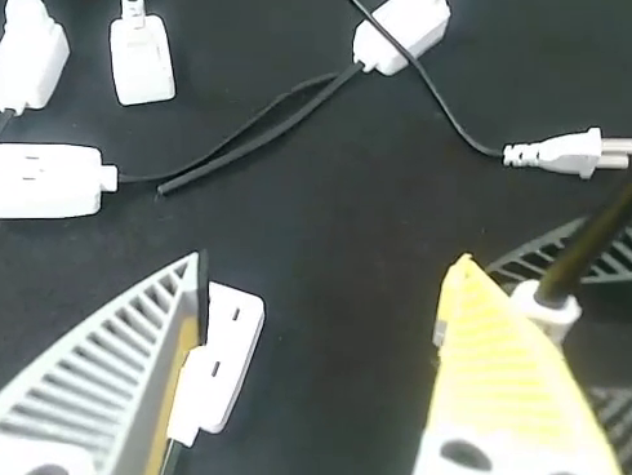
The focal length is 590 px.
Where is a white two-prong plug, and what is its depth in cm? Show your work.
Position in the image: (142, 66)
Endpoints: (131, 0), (147, 102)
Size in the image = √((147 − 131)² + (102 − 0)²) = 103 px
Physical size ≈ 5.1 cm
Distance from the camera = focal length × physical size / size in the image = 590 × 5.1 / 103 = 29.2 cm
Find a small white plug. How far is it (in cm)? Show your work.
Position in the image: (581, 152)
Endpoints: (567, 134), (575, 173)
Size in the image = √((575 − 567)² + (173 − 134)²) = 40 px
Physical size ≈ 1.9 cm
Distance from the camera = focal length × physical size / size in the image = 590 × 1.9 / 40 = 28.0 cm
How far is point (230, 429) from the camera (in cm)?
22.0
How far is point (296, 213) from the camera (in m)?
0.27
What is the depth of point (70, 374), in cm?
9.0
